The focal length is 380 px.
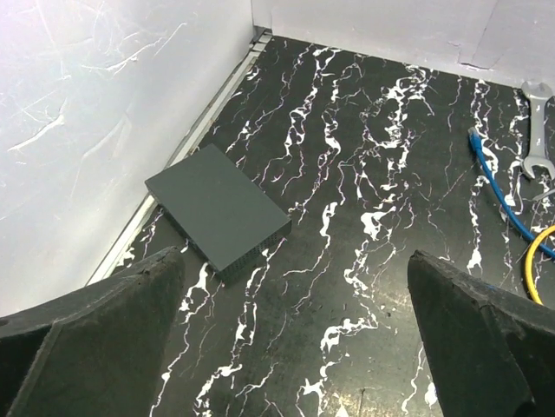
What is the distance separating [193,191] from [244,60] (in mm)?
302

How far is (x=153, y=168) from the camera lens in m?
0.518

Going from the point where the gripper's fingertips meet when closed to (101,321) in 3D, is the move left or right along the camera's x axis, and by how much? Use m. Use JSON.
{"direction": "left", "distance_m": 0.049}

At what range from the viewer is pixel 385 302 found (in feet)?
1.284

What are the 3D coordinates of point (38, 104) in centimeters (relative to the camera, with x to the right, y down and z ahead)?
(-20.7, -9.0, 33.7)

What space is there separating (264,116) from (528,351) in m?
0.525

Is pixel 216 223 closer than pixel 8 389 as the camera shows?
No

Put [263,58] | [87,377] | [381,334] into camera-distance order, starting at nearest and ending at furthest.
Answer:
[87,377] < [381,334] < [263,58]

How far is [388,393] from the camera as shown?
34.0cm

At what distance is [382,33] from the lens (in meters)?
0.641

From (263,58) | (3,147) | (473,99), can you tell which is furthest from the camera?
(263,58)

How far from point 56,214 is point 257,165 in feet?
0.777

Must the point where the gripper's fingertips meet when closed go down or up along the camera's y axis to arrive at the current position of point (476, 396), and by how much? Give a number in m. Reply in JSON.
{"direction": "down", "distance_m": 0.028}

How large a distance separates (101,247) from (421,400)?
1.255ft

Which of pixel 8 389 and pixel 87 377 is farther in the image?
pixel 87 377

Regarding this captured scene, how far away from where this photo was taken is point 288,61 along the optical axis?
64.4cm

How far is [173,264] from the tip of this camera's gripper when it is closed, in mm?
46

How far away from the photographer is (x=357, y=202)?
467mm

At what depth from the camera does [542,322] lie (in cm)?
7.3

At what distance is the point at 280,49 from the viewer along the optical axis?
0.665 m

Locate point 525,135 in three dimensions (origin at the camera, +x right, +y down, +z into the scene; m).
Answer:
(0.367, -0.108, 0.531)

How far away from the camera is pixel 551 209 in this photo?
1.487 feet

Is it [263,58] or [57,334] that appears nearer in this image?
[57,334]

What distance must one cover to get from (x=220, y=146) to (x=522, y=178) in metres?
0.414

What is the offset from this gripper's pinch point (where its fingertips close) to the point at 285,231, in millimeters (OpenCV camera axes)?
(3, 7, 287)

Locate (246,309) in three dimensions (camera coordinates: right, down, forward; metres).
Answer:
(-0.031, 0.105, 0.393)

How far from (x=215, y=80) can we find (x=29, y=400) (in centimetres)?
60.7
